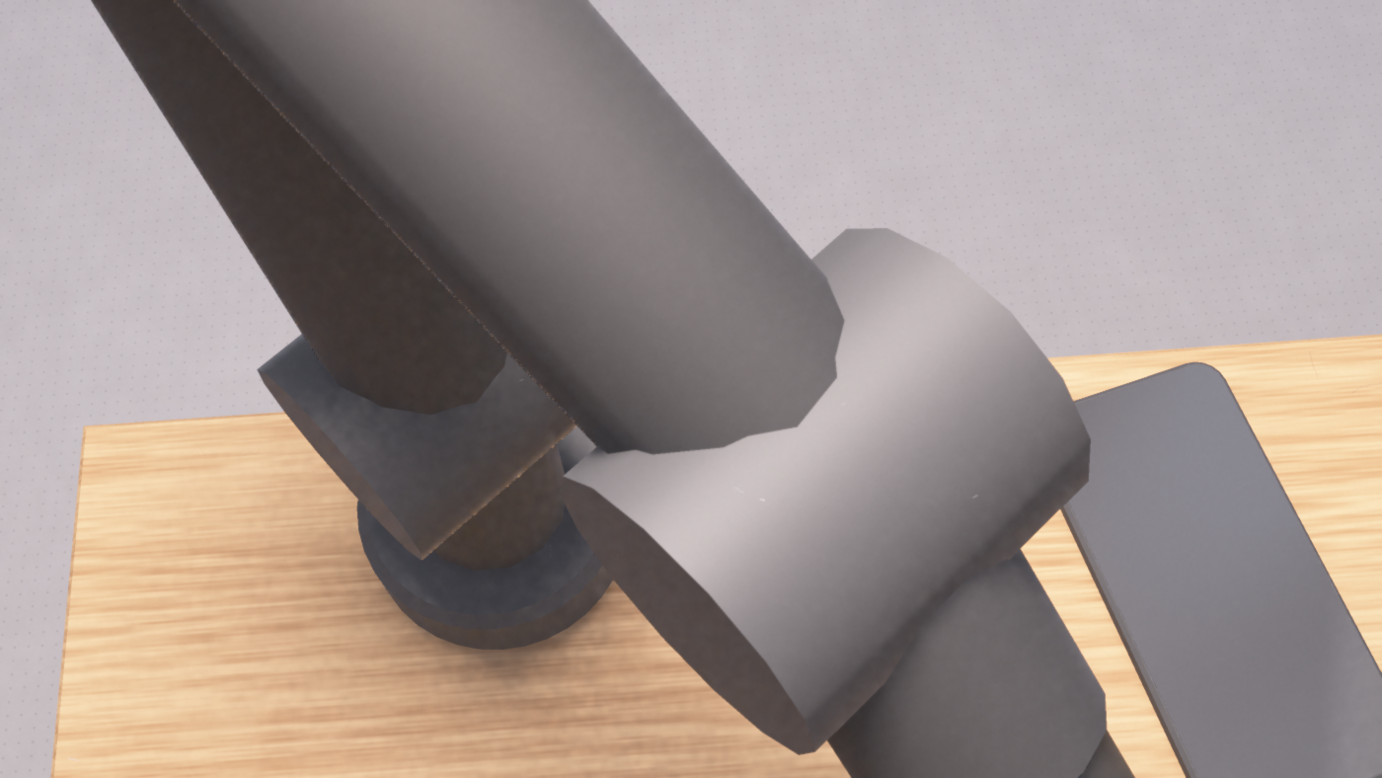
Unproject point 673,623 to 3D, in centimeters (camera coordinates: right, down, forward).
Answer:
(-0.3, 4.7, 31.8)

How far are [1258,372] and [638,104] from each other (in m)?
0.399

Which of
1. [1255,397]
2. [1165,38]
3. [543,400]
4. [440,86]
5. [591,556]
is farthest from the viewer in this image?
[1165,38]

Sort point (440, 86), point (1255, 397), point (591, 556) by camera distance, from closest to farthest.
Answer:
1. point (440, 86)
2. point (591, 556)
3. point (1255, 397)

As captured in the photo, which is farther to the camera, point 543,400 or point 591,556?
point 591,556

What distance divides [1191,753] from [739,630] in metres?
0.322

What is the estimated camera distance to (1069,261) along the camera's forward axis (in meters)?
1.478

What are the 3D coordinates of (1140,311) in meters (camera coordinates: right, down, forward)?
(0.411, -0.071, 1.456)

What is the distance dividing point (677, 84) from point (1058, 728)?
1.311m

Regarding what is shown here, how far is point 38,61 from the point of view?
1.591 m

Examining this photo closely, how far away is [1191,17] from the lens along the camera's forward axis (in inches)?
62.45

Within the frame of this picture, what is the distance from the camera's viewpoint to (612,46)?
280mm

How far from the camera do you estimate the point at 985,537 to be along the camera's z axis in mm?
294

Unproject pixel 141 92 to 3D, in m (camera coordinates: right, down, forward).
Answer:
(-0.543, -0.293, 1.574)

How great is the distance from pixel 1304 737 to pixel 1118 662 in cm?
6.5

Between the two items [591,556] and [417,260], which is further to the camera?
[591,556]

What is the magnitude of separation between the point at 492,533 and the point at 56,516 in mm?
1015

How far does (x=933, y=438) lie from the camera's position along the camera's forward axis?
28.6 centimetres

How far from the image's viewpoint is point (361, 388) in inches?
16.48

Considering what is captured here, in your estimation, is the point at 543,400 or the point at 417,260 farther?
the point at 543,400

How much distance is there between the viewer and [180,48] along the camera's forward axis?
1.002ft

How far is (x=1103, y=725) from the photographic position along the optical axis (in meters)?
0.319

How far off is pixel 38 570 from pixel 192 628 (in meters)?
0.893
